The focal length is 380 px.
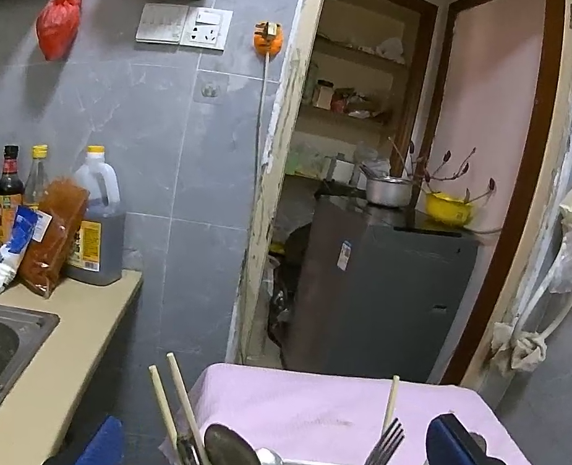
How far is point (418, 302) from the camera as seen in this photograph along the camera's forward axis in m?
1.311

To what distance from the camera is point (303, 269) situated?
66.73 inches

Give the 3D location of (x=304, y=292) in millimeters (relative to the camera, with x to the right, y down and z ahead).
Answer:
(82, 263, 1655)

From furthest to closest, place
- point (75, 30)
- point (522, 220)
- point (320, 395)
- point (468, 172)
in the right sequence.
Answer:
1. point (468, 172)
2. point (522, 220)
3. point (75, 30)
4. point (320, 395)

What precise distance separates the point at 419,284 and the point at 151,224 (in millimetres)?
948

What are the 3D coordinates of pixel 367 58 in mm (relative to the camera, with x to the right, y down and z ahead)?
(451, -996, 1956)

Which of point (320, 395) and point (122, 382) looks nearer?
point (320, 395)

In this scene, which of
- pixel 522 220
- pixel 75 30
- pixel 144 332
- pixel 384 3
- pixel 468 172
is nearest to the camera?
pixel 75 30

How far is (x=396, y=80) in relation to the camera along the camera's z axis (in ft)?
6.702

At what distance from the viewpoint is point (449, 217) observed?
1360 mm

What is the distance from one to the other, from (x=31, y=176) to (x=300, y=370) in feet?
4.273

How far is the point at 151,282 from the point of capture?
0.763 meters

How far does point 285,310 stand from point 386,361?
2.074 ft

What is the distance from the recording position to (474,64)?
1.519 m

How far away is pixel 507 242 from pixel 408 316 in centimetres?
49.6

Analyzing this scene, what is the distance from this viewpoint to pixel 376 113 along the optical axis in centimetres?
204.6

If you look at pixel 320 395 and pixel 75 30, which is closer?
pixel 320 395

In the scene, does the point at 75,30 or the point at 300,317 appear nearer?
the point at 75,30

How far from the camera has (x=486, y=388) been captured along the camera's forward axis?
963 mm

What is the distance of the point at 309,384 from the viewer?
49.6 centimetres

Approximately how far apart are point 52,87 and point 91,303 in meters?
0.448

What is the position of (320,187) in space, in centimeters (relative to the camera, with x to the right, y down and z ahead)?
(18.1, -23.9, 200.2)

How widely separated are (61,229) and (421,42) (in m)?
2.027
